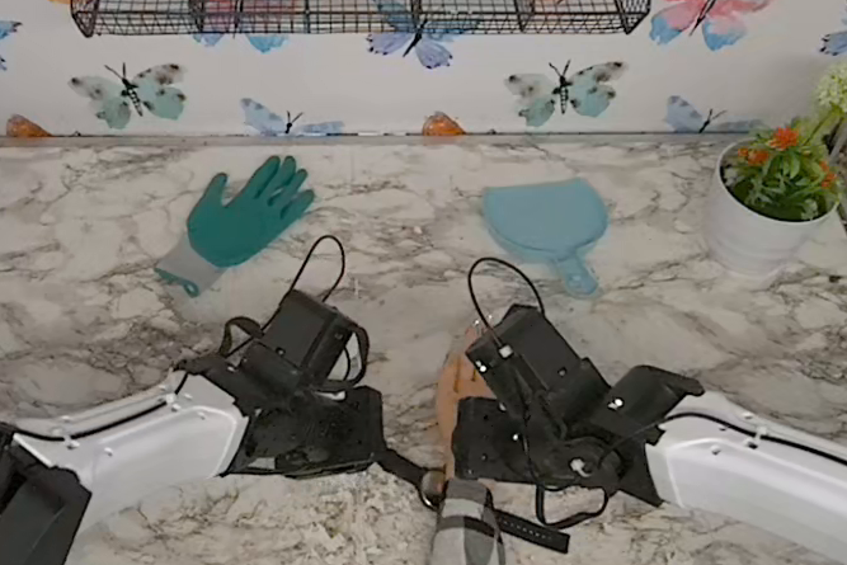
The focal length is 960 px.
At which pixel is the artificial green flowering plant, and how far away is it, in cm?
(767, 170), 97.4 cm
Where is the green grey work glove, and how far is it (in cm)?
(222, 232), 113.5 cm
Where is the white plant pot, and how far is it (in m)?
(775, 208), 1.031 m
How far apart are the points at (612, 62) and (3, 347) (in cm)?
79.7
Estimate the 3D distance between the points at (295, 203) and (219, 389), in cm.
51.7
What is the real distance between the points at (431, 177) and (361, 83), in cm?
14.9
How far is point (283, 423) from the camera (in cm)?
70.4
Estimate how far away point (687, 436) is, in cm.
58.0
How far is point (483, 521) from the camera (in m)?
0.858
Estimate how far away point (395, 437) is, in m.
0.972
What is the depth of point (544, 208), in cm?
116.1
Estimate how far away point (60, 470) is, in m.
0.504
